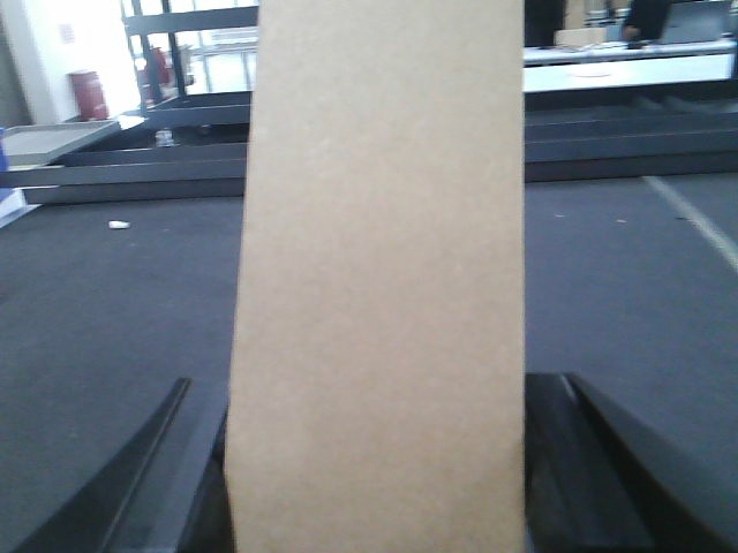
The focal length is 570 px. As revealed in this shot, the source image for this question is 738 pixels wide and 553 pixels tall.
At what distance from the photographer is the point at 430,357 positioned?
0.093 metres

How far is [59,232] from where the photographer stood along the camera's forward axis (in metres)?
1.072

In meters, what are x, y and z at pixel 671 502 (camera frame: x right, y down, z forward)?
(0.036, 0.029, 0.069)

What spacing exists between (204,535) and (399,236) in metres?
0.053

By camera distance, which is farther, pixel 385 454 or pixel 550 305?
pixel 550 305

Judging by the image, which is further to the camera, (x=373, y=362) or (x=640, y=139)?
(x=640, y=139)

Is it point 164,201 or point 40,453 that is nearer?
point 40,453

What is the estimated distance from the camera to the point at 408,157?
9.7 centimetres

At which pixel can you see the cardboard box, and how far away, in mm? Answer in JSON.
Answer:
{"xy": [376, 288], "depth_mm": 95}

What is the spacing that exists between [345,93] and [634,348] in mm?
613

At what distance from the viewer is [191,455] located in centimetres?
8.6

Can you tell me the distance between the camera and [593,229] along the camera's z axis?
898 millimetres

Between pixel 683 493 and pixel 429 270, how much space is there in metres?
0.046

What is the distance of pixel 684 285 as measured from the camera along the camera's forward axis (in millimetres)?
724

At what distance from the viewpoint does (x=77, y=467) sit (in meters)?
0.522

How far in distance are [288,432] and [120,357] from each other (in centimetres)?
65.8

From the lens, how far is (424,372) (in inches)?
3.65

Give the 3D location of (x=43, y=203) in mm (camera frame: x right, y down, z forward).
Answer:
(-698, -116, 1223)
